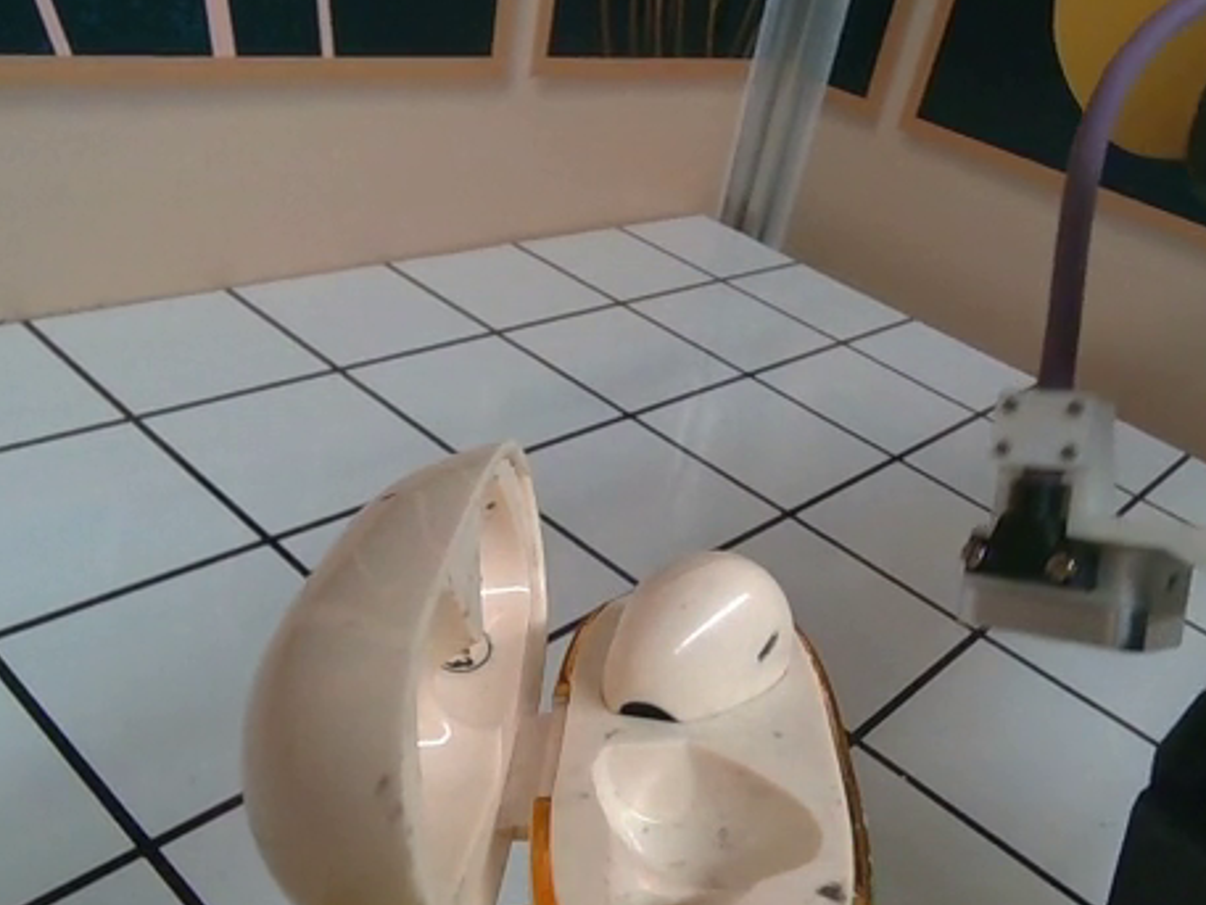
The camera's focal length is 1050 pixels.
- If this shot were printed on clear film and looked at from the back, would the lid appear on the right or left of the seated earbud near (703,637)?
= right
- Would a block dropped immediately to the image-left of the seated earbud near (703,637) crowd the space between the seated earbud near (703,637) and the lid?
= yes
